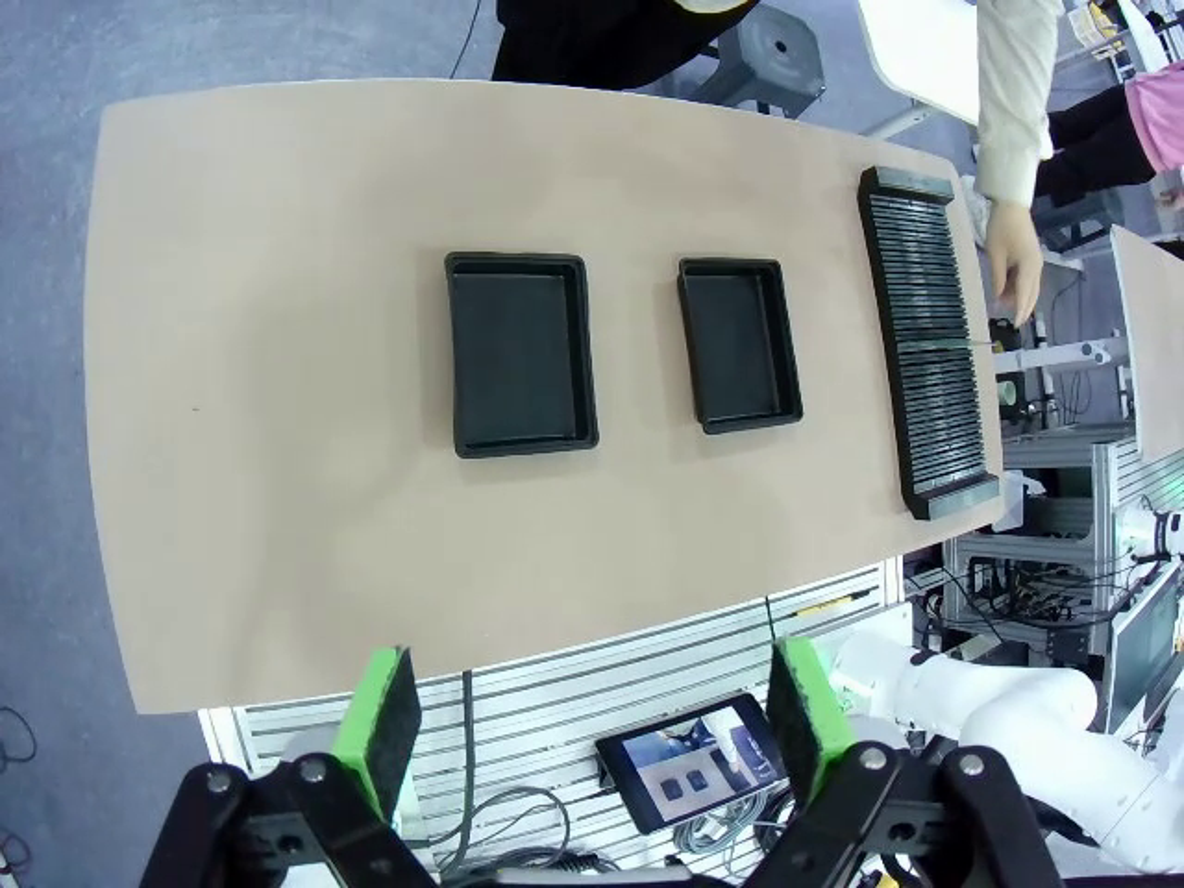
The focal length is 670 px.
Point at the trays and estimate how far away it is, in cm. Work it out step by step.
Pixel: (522, 350)
Endpoints: (518, 253), (527, 455)
Size in pixels = sqrt((527 - 518)^2 + (455 - 253)^2) = 202 px
True size: about 19.1 cm
Distance from the camera = focal length * true size / size in pixels = 670 * 19.1 / 202 = 63.4 cm
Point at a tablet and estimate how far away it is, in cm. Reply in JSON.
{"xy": [692, 761], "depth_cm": 79.4}
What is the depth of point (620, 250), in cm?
68.6
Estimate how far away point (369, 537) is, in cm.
58.4
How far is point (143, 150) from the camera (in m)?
0.493
